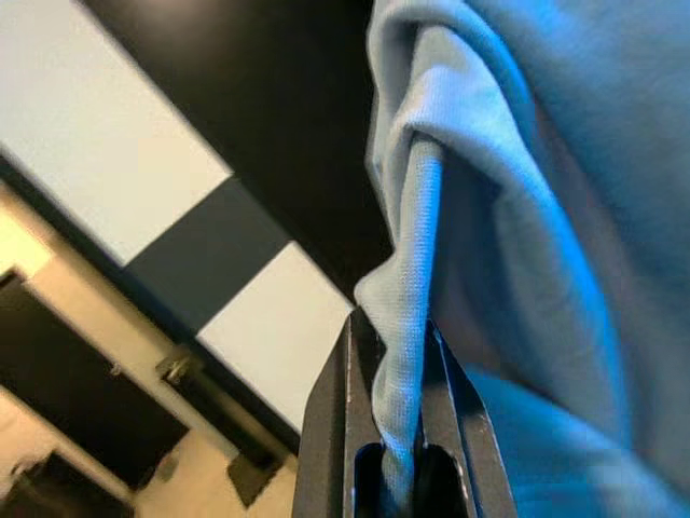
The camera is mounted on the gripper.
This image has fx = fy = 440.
- How far away from the viewer does the point at (408, 410) sit?
- ~2.6 inches
- Tell me the distance from the viewpoint to the point at (479, 427).
- ~2.9 inches
- Where along the depth axis is the point at (400, 280), counting from the camera?
- ~2.8 inches
- What depth does the camera see the point at (313, 441) at?
- ~2.9 inches
